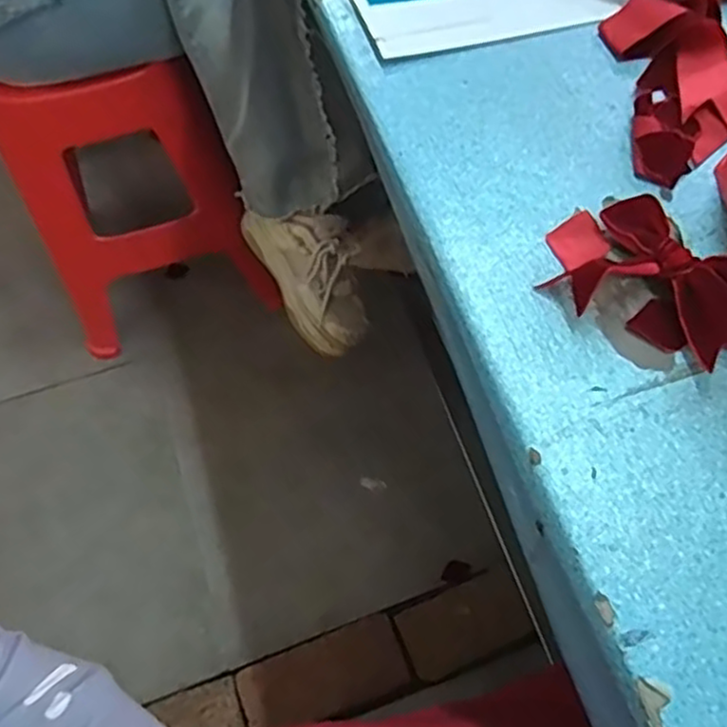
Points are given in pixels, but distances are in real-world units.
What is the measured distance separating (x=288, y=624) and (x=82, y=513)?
1.270ft

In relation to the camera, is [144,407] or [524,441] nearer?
[524,441]

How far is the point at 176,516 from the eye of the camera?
3.701 ft

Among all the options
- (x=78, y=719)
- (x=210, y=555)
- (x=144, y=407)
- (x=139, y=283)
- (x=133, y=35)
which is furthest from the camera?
(x=139, y=283)

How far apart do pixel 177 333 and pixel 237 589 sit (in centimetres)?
48.4

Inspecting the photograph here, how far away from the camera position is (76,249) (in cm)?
115.2

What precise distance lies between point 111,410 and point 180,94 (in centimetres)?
53.0

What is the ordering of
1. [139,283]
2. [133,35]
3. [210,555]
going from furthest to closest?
[139,283] > [210,555] > [133,35]

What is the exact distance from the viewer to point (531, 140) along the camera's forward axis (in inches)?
19.61

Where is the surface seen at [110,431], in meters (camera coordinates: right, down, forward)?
(-0.418, 0.118, 1.233)

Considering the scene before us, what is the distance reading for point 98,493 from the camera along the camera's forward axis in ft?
3.877

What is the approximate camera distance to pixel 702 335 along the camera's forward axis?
38.9 cm

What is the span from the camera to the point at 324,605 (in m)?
1.057

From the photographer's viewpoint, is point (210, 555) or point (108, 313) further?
point (108, 313)

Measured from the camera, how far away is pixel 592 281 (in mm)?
399

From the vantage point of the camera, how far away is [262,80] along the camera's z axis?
0.900 metres

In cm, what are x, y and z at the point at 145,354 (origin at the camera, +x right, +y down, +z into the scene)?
(-37.7, -1.1, 129.9)

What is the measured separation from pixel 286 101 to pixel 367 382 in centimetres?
45.4

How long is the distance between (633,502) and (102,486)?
1.016 meters

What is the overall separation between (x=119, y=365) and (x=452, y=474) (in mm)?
622

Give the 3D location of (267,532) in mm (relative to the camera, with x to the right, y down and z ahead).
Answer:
(-147, 266, 1110)

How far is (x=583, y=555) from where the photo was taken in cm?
33.4

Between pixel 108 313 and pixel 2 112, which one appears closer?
pixel 2 112
